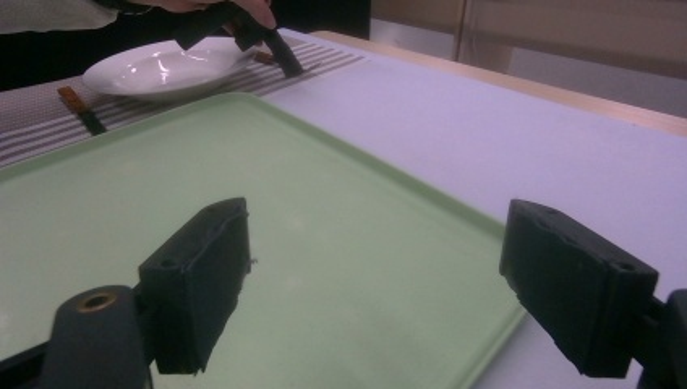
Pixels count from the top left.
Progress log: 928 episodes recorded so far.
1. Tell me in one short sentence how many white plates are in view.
There is one white plate in view.
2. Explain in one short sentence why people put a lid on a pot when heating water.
A lid keeps heat in, so the water boils sooner.
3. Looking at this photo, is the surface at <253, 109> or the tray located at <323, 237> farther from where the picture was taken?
the surface at <253, 109>
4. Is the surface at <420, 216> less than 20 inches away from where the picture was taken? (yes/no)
yes
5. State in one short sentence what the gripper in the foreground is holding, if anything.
The gripper in the foreground is not holding anything.
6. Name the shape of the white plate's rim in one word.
Round
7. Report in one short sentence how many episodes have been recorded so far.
So far, 928 episodes have been recorded.
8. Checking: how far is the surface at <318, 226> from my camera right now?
10.1 inches
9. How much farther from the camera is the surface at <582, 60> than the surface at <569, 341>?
32.6 inches
